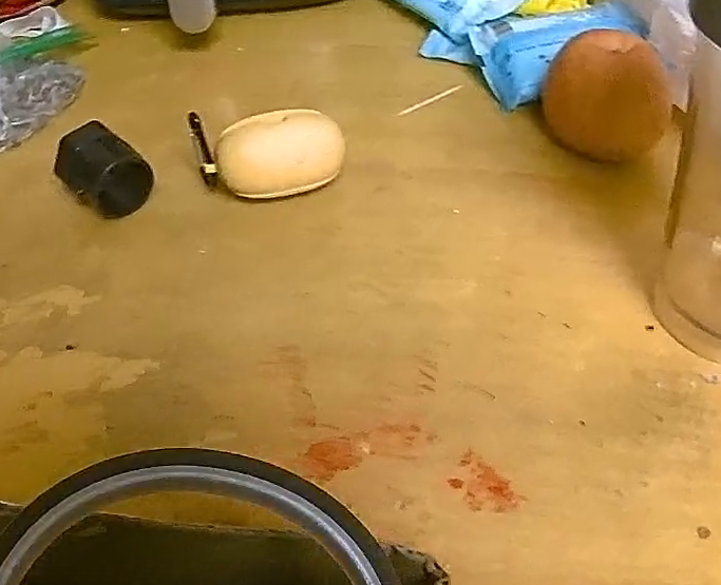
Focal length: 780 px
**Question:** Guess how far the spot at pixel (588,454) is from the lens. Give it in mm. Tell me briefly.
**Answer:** Depth: 319 millimeters.

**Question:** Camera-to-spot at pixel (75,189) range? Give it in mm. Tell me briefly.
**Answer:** 426 millimeters, roughly.

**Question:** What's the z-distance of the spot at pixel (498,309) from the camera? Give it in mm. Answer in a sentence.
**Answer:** The camera is 377 millimeters from the spot at pixel (498,309).

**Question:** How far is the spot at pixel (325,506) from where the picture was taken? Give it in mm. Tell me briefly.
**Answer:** Close to 147 millimeters.

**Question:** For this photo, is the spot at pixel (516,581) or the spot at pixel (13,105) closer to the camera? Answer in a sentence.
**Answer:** It looks like the spot at pixel (516,581) is nearer.

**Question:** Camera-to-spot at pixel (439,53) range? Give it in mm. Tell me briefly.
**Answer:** About 546 millimeters.

